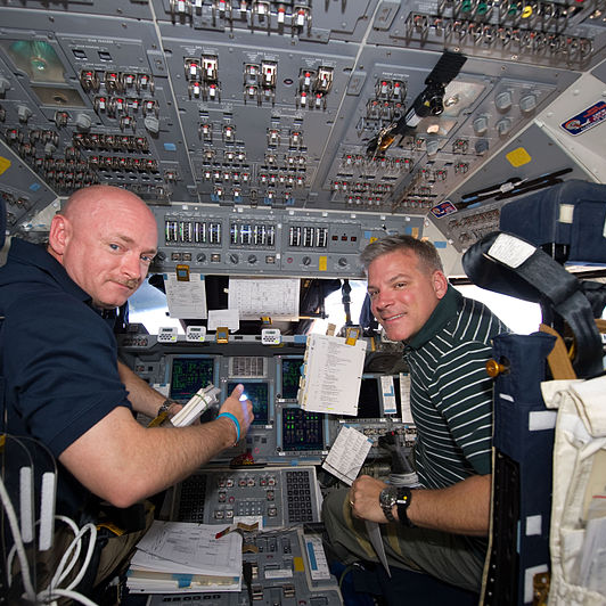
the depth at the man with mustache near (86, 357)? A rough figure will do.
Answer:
Around 74 cm.
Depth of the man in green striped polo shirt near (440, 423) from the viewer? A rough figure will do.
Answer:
Around 109 cm.
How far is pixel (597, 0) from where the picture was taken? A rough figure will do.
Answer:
Around 101 cm.
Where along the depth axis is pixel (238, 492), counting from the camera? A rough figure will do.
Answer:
Around 151 cm.
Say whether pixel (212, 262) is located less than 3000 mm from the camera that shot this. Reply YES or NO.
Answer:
YES.
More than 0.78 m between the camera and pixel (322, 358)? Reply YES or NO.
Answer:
YES.
